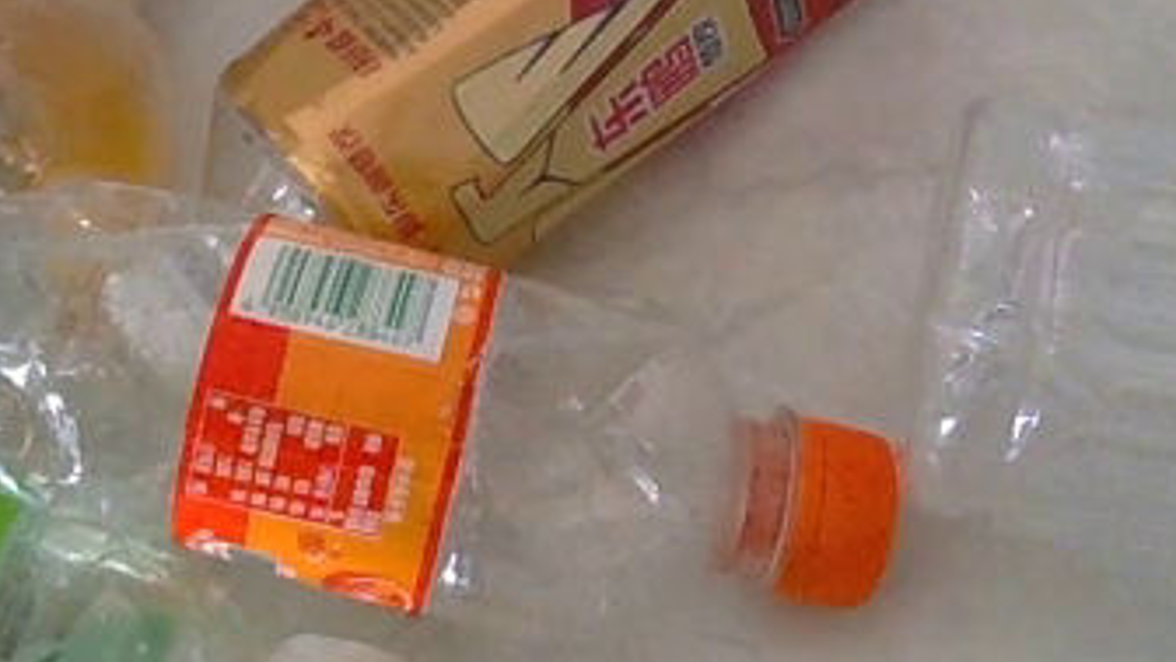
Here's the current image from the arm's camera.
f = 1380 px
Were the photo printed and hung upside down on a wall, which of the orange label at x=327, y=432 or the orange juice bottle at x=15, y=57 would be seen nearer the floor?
the orange juice bottle
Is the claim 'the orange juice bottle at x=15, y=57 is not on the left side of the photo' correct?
no
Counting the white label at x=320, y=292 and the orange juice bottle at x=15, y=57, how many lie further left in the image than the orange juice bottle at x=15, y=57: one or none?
none
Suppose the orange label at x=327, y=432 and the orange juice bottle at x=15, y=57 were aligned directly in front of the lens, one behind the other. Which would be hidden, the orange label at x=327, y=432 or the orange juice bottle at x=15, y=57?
the orange juice bottle
